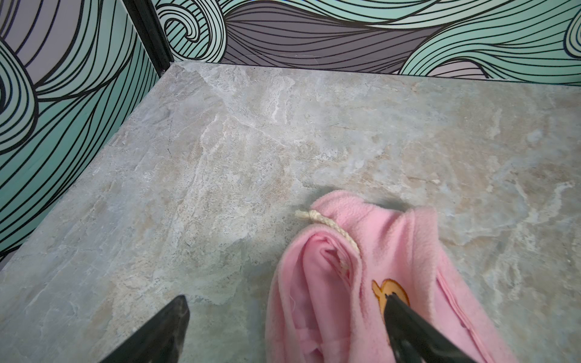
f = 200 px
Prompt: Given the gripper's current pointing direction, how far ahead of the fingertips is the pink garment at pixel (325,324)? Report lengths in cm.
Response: About 2.0 cm.

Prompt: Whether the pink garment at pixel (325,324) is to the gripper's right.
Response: Yes.

